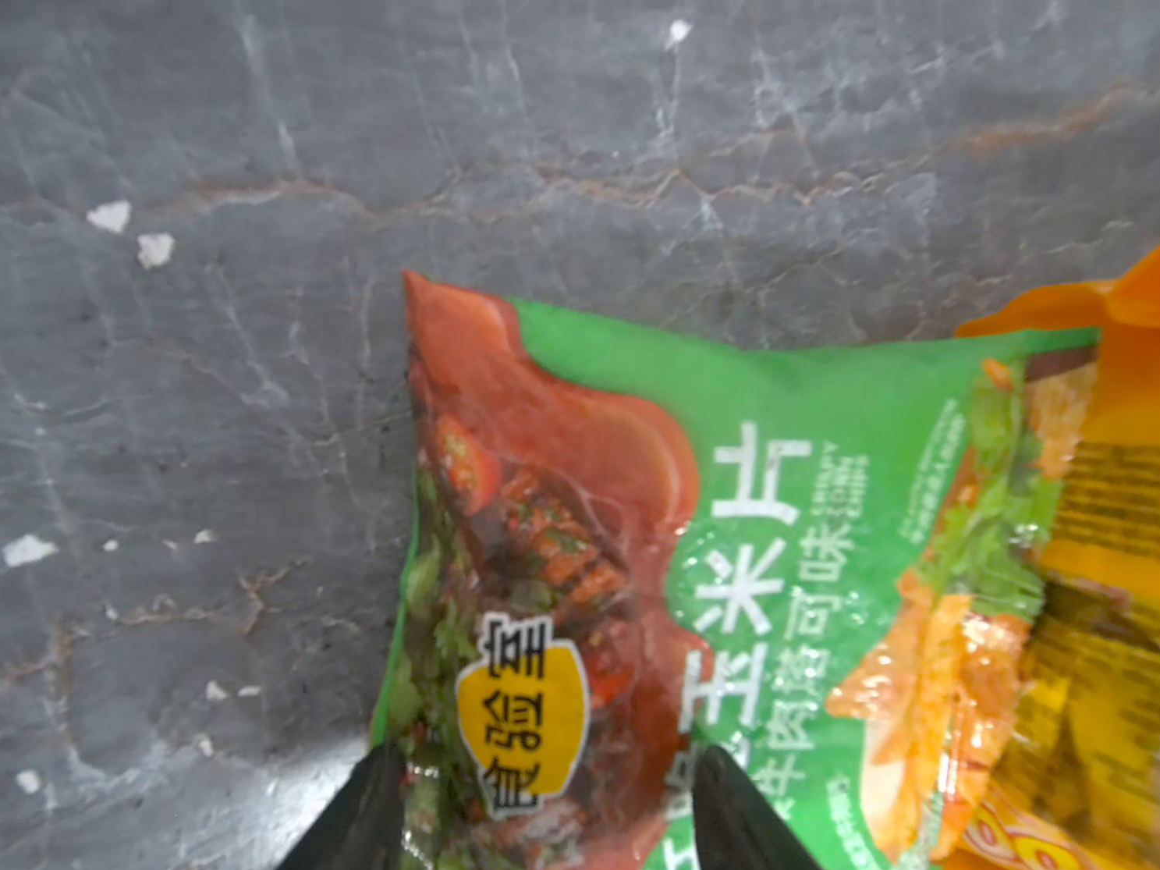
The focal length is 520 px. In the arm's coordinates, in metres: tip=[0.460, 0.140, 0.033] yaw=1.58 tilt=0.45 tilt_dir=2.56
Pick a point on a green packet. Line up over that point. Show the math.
Green packet: pixel (728, 544)
Going straight down, the gripper lands at: (547, 767)
Gap right in the image: about 0.025 m
Gap up in the image: about 0.040 m
Image right, in the arm's axes = (cos(yaw), sin(yaw)) = (cos(1.58), sin(1.58)) = (-0.009, 1.000)
Image up, in the arm's axes = (-sin(yaw), cos(yaw)) = (-1.000, -0.009)
Move = gap right * image right + gap up * image up = 0.025 * (-0.009, 1.000) + 0.040 * (-1.000, -0.009) = (-0.040, 0.025) m
New position = tip + move = (0.460, 0.140) + (-0.040, 0.025) = (0.420, 0.165) m
Distance to move = sqrt((-0.040)^2 + 0.025^2) = 0.047 m
Already lined up (within 0.02 m)? 0.047 >= 0.02, so no
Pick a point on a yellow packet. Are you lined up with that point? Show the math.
Yellow packet: pixel (1159, 801)
Going straight down, the gripper lands at: (547, 767)
Gap right in the image: about 0.109 m
Gap up in the image: about -0.007 m
Image right, in the arm's axes = (cos(yaw), sin(yaw)) = (cos(1.58), sin(1.58)) = (-0.009, 1.000)
Image up, in the arm's axes = (-sin(yaw), cos(yaw)) = (-1.000, -0.009)
Move = gap right * image right + gap up * image up = 0.109 * (-0.009, 1.000) + (-0.007) * (-1.000, -0.009) = (0.006, 0.109) m
New position = tip + move = (0.460, 0.140) + (0.006, 0.109) = (0.466, 0.249) m
Distance to move = sqrt(0.006^2 + 0.109^2) = 0.109 m
Lined up (within 0.02 m)? 0.109 >= 0.02, so no
